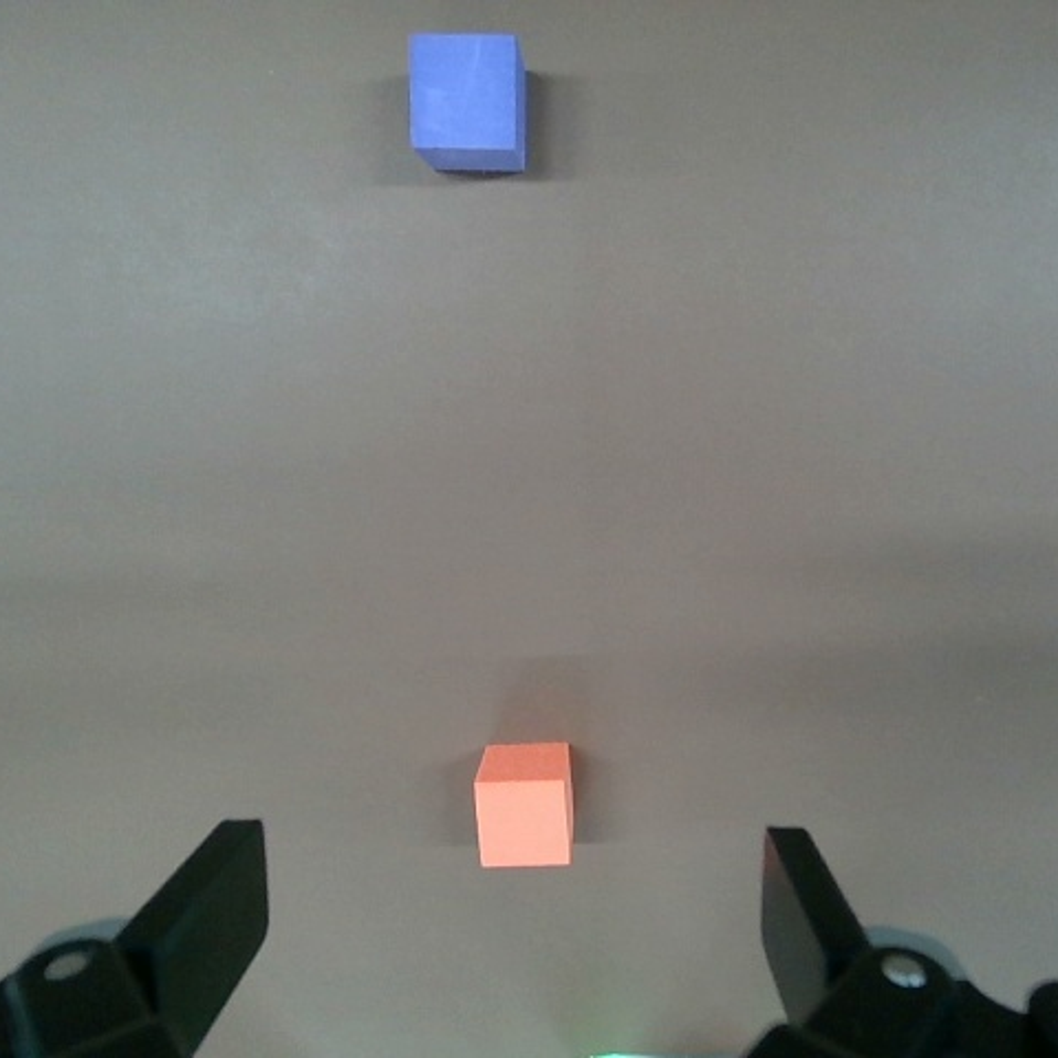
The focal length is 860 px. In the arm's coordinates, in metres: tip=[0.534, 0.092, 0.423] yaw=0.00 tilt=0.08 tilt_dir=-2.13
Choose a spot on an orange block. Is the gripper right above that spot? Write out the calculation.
Orange block: pixel (521, 781)
Going straight down, the gripper lands at: (581, 507)
Offset right in the picture ≈ -0.041 m
Offset up in the picture ≈ -0.177 m
Picture right, in the arm's axes = (cos(yaw), sin(yaw)) = (cos(0.00), sin(0.00)) = (1.000, 0.000)
Picture up, in the arm's axes = (-sin(yaw), cos(yaw)) = (0.000, 1.000)
Move = offset right × picture right + offset up × picture up = -0.041 × (1.000, 0.000) + (-0.177) × (0.000, 1.000) = (-0.041, -0.177) m
Target = tip + move = (0.534, 0.092) + (-0.041, -0.177) = (0.493, -0.085) m
Distance to move = √((-0.041)² + (-0.177)²) = 0.182 m
Lined up (within 0.02 m)? 0.182 ≥ 0.02, so no
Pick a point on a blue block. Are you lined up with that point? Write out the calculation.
Blue block: pixel (468, 76)
Going straight down, the gripper lands at: (581, 507)
Offset right in the picture ≈ -0.060 m
Offset up in the picture ≈ 0.255 m
Picture right, in the arm's axes = (cos(yaw), sin(yaw)) = (cos(0.00), sin(0.00)) = (1.000, 0.000)
Picture up, in the arm's axes = (-sin(yaw), cos(yaw)) = (0.000, 1.000)
Move = offset right × picture right + offset up × picture up = -0.060 × (1.000, 0.000) + 0.255 × (0.000, 1.000) = (-0.060, 0.255) m
Target = tip + move = (0.534, 0.092) + (-0.060, 0.255) = (0.474, 0.347) m
Distance to move = √((-0.060)² + 0.255²) = 0.262 m
Lined up (within 0.02 m)? 0.262 ≥ 0.02, so no
